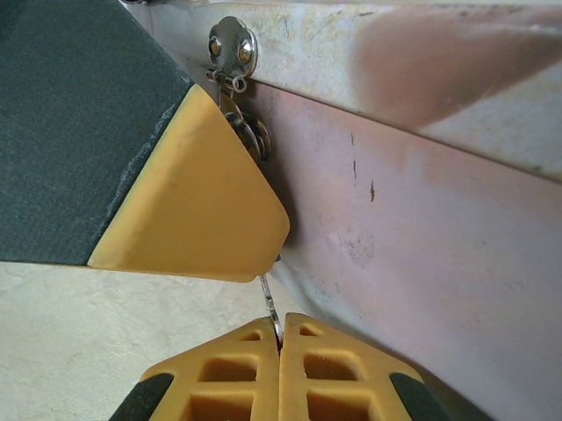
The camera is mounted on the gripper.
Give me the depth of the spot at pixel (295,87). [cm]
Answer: It's roughly 7.0 cm from the lens.
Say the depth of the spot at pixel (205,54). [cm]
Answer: It's 9.9 cm away.
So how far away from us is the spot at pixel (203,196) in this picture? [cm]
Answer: Around 6.7 cm.
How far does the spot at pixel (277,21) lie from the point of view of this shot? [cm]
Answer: Its depth is about 6.8 cm.
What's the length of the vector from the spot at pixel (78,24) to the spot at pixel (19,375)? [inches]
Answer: Looks like 10.6 in.
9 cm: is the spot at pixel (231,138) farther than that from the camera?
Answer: No
